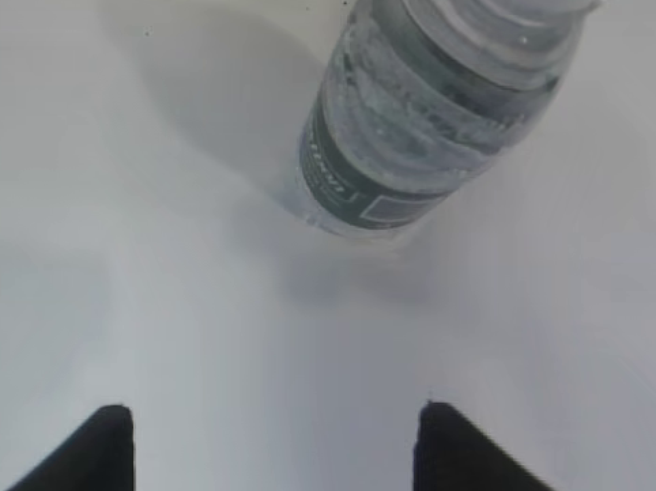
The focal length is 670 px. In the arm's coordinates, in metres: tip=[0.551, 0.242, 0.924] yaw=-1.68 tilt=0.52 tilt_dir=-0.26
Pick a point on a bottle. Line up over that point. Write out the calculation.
Bottle: pixel (448, 63)
Going straight down, the gripper lands at: (239, 411)
Error right in the picture ≈ 0.039 m
Error up in the picture ≈ 0.082 m
Picture right, in the arm's axes = (cos(yaw), sin(yaw)) = (cos(-1.68), sin(-1.68)) = (-0.109, -0.994)
Picture up, in the arm's axes = (-sin(yaw), cos(yaw)) = (0.994, -0.109)
Move = error right × picture right + error up × picture up = 0.039 × (-0.109, -0.994) + 0.082 × (0.994, -0.109) = (0.077, -0.048) m
Goal = tip + move = (0.551, 0.242) + (0.077, -0.048) = (0.628, 0.194) m
Length of the move = √(0.077² + (-0.048)²) = 0.091 m
Lined up before moving (within 0.02 m)? 0.091 ≥ 0.02, so no
